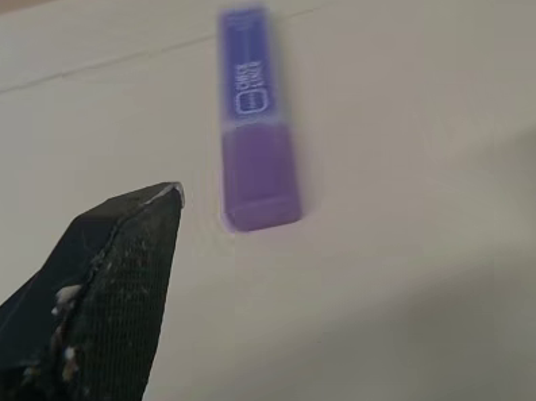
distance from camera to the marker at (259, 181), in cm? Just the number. 18.4
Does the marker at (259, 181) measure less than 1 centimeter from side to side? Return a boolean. False
